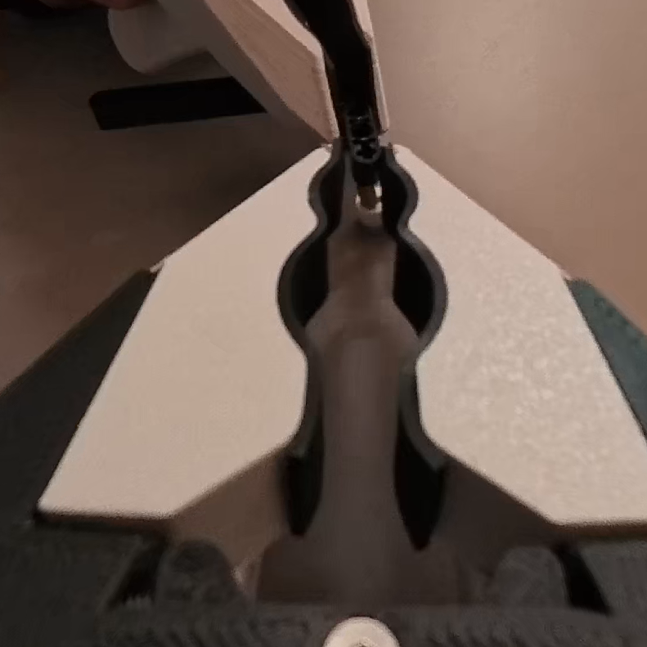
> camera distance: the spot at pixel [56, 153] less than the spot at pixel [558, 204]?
No
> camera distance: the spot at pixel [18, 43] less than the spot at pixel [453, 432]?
No
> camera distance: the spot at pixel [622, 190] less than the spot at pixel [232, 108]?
Yes
